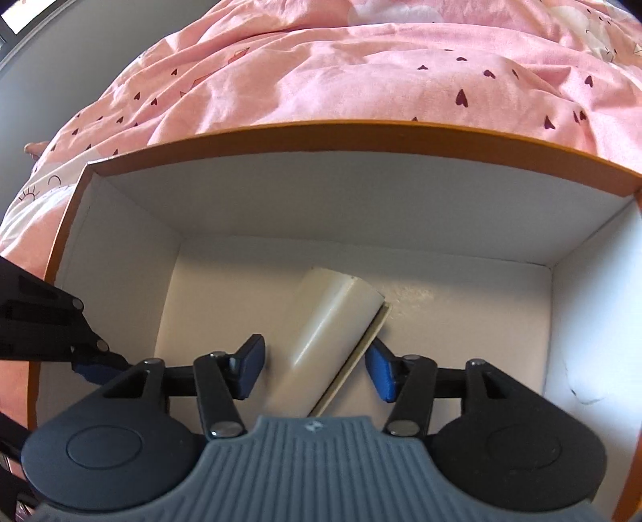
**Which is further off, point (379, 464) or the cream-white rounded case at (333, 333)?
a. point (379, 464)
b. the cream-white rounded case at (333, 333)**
b. the cream-white rounded case at (333, 333)

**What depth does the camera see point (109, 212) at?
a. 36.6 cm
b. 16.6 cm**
b. 16.6 cm

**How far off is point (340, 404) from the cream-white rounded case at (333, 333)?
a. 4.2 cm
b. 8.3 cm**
b. 8.3 cm

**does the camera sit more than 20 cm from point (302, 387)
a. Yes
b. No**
b. No

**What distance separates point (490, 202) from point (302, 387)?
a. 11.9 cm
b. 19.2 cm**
a. 11.9 cm

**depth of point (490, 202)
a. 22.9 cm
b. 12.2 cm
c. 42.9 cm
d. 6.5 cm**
b. 12.2 cm

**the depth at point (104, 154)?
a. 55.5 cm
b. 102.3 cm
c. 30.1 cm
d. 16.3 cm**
c. 30.1 cm

